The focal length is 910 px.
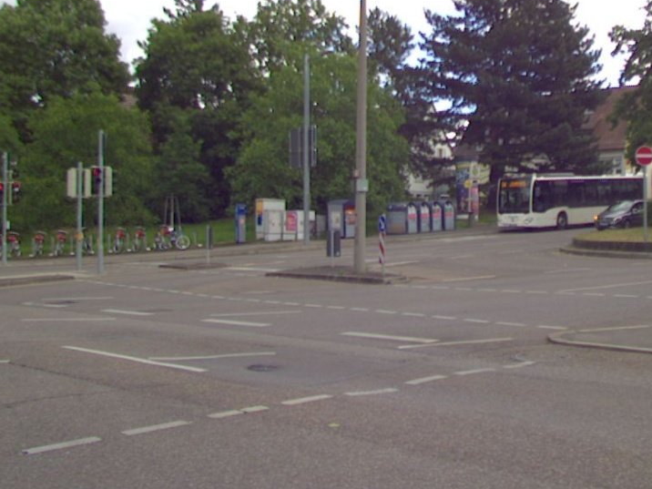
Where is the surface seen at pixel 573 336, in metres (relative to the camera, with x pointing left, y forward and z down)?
(-2.92, 10.51, 1.05)

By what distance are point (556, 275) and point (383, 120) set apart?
29.9 m

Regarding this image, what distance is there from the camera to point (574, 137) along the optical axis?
60229 mm

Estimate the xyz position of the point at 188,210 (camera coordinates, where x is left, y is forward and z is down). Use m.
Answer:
(8.66, 58.81, -2.10)

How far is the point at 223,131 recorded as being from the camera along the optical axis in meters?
63.1

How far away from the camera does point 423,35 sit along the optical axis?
6638cm

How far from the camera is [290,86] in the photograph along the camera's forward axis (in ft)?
162

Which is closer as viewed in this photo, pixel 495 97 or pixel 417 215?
pixel 417 215

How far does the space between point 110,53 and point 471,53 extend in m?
22.8

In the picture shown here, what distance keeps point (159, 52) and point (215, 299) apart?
155 ft

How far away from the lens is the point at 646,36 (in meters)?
38.1

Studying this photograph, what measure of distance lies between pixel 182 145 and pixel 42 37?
1050 centimetres

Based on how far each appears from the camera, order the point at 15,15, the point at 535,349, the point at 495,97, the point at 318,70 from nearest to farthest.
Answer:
the point at 535,349
the point at 318,70
the point at 15,15
the point at 495,97

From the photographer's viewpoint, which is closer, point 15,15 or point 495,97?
point 15,15

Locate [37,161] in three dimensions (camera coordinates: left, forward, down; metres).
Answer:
(13.45, 44.09, -3.82)

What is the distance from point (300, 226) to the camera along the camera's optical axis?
149ft

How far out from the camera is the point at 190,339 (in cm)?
1119

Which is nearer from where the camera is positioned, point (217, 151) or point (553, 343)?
point (553, 343)

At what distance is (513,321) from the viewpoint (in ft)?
39.5

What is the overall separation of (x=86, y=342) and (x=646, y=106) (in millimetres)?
31523

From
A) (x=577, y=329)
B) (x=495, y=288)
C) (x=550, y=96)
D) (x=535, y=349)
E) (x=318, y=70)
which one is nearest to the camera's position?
(x=535, y=349)

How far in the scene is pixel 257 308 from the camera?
15.0 m

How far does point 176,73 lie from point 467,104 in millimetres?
19523
